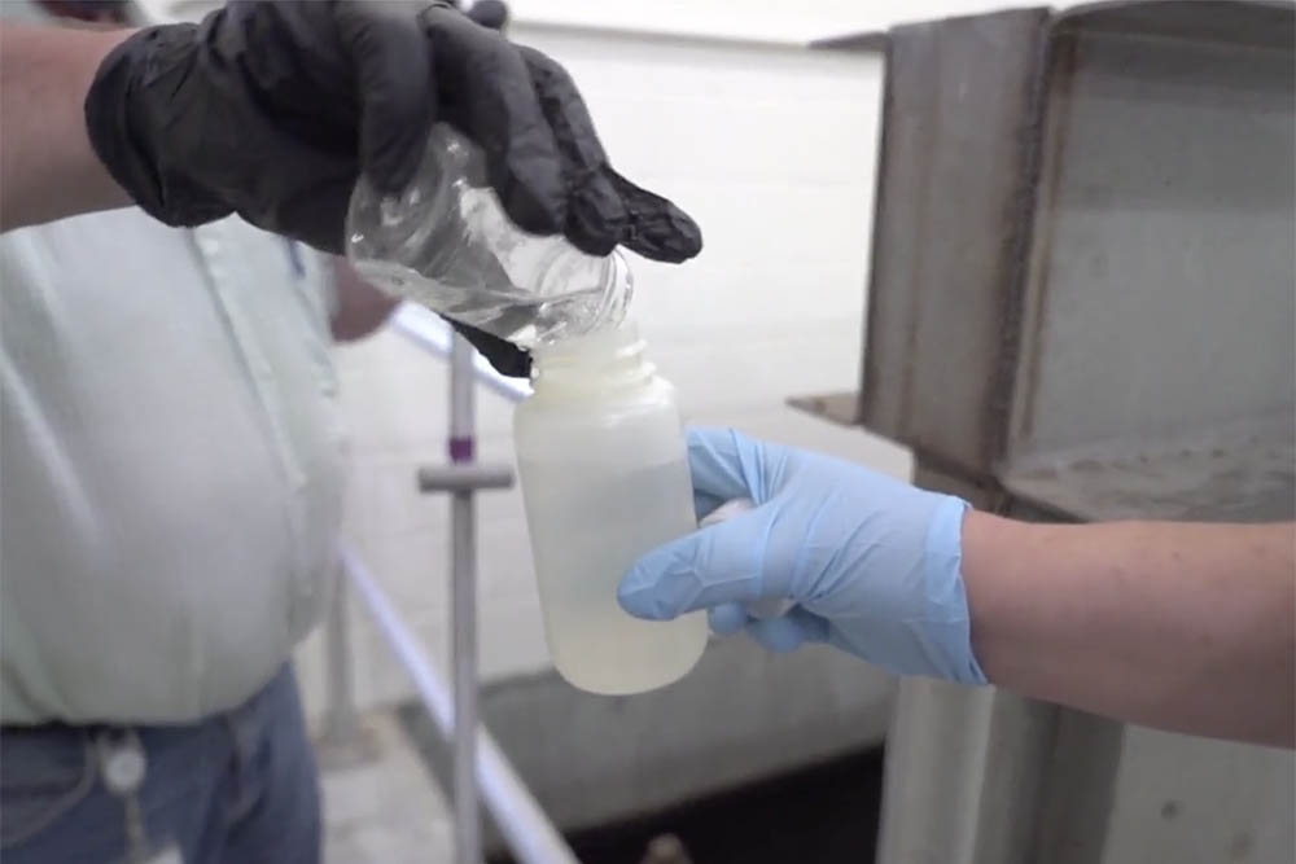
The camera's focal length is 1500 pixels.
The span of the blue nitrile glove near <818, 558> from edge to edge is 89 millimeters.
Side to side, the width of the white translucent sample bottle near <604, 508> is about 75 millimeters.
The true length of the white translucent sample bottle near <604, 508>, not its pixel size, is 162 millimeters.
The distance between the camera and the plastic bottle neck near <592, 363> comes out to 656 millimeters.
The maximum extent of the plastic bottle neck near <592, 363> is roughly 50 millimeters.
